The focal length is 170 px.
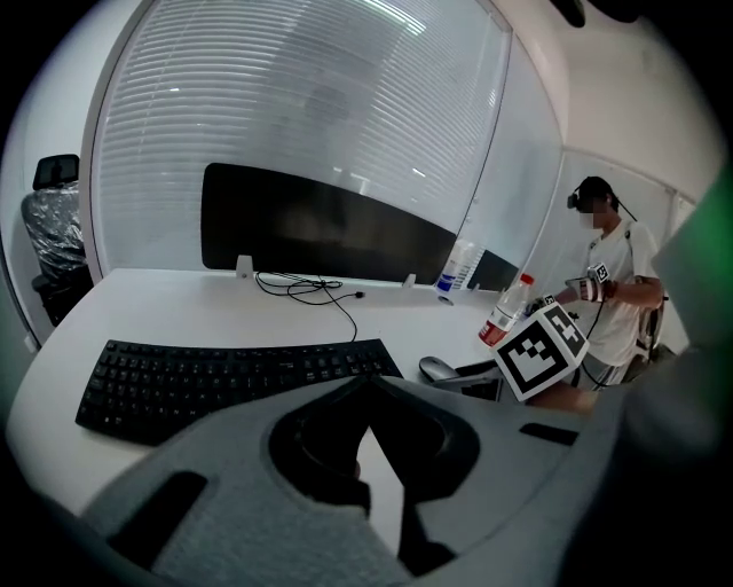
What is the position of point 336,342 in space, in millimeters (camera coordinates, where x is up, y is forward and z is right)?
(-88, 299, -55)

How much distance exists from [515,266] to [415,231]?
1164mm

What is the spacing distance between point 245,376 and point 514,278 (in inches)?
68.40

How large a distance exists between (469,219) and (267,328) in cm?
82.1

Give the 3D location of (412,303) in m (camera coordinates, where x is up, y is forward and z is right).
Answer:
(-0.033, 0.549, 0.149)

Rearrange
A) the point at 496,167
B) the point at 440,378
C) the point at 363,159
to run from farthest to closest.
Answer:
1. the point at 496,167
2. the point at 363,159
3. the point at 440,378

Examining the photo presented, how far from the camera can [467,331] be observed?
48.3 cm

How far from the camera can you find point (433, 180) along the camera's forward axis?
0.511 meters

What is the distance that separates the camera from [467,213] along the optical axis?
2.108ft

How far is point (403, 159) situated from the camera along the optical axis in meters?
0.438

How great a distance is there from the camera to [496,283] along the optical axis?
3.510 feet

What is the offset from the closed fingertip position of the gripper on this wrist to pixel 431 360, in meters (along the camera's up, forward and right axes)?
(-0.062, 0.165, 0.102)

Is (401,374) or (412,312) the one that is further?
(412,312)

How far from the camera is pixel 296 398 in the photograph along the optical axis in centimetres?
7.0

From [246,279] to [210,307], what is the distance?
134mm

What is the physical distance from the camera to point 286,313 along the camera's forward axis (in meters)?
0.323

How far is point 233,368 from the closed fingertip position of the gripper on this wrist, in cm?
18.4

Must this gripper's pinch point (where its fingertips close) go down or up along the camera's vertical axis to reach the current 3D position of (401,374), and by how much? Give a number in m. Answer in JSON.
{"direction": "down", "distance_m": 0.073}

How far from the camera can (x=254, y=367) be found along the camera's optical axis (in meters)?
0.183

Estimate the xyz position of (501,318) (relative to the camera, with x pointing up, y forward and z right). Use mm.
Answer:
(-60, 355, 323)

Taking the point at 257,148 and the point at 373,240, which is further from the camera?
the point at 373,240

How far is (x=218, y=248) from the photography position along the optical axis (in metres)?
0.316

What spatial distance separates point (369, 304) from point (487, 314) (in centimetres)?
57.7

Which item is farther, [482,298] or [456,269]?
[482,298]

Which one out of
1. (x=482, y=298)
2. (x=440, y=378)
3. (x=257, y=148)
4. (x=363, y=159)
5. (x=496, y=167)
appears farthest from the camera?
(x=482, y=298)

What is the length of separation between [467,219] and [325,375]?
78.7 cm

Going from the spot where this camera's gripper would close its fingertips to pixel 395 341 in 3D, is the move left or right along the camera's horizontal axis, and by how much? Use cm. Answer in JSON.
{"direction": "right", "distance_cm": 5.2}
